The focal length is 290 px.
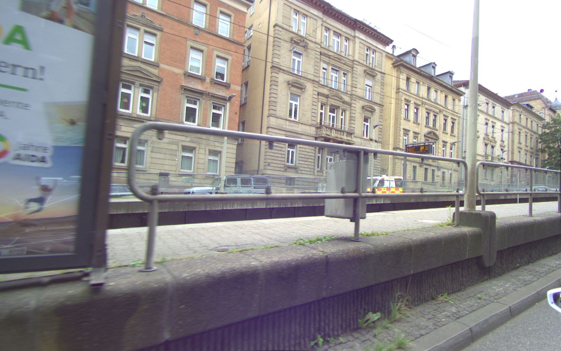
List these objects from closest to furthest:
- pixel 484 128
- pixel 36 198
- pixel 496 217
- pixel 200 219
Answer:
pixel 36 198 < pixel 496 217 < pixel 200 219 < pixel 484 128

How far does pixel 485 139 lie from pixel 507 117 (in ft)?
39.9

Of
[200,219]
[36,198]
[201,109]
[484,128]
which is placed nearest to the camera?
[36,198]

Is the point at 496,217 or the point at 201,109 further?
the point at 201,109

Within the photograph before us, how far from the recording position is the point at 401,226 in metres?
3.79

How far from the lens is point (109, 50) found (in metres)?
1.59

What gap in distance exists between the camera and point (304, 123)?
2607 cm

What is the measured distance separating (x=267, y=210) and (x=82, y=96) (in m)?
10.7

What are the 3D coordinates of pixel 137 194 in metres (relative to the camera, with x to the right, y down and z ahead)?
(-0.91, 0.10, 1.80)

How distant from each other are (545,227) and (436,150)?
121ft

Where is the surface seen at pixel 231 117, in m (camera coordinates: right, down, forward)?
(-3.91, -4.47, 22.13)

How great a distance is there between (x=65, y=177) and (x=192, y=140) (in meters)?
19.8

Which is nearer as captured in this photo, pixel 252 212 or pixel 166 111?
pixel 252 212

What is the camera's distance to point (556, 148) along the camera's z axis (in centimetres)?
5555

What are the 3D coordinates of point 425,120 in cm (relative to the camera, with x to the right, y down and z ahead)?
(1875, -719, 3771)

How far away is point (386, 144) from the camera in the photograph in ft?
113

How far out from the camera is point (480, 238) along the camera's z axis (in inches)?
154

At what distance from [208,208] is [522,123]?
6736 cm

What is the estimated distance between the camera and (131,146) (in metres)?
1.77

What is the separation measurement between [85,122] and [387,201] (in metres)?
16.8

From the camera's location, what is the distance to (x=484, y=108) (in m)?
47.3

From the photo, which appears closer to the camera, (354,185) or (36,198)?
(36,198)

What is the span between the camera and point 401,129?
34.3 m
